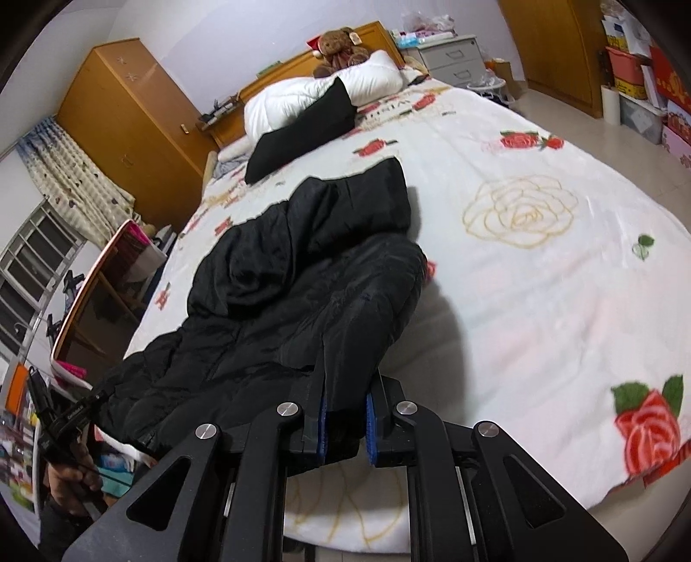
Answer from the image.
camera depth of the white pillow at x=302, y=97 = 997 mm.
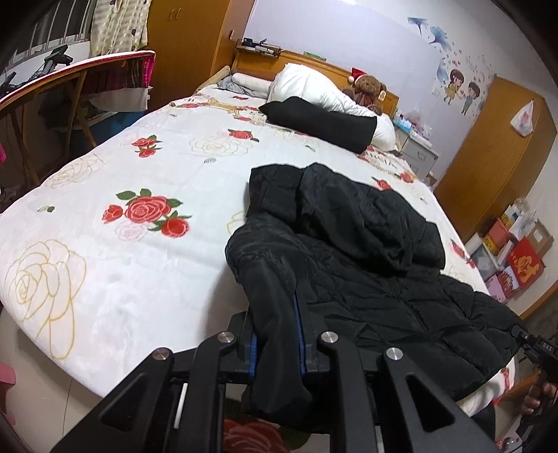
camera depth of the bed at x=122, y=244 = 265 mm.
